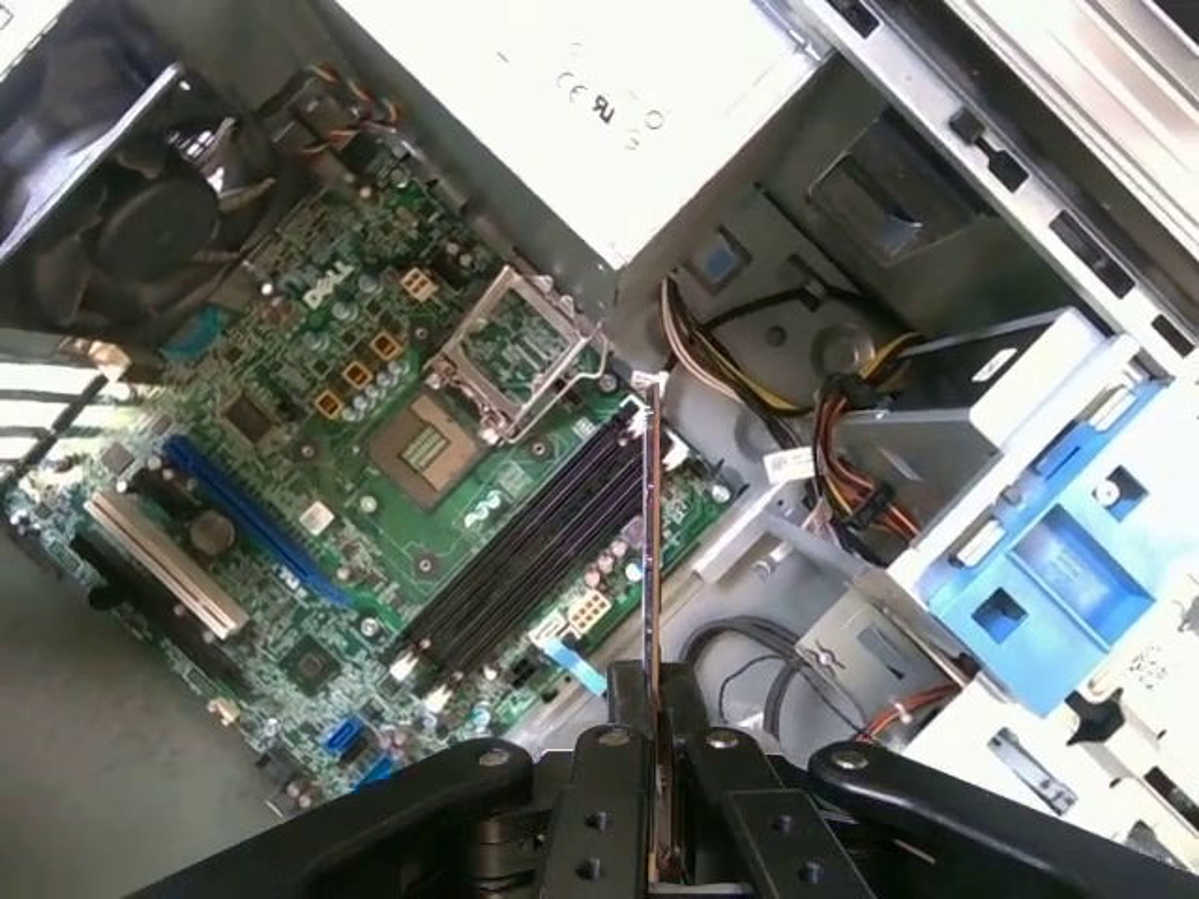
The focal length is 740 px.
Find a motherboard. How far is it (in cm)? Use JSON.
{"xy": [360, 510], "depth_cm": 34.0}
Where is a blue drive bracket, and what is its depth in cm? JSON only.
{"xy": [1100, 519], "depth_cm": 18.5}
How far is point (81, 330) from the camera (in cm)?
24.3
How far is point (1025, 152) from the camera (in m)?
0.183
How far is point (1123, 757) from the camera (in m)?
0.193
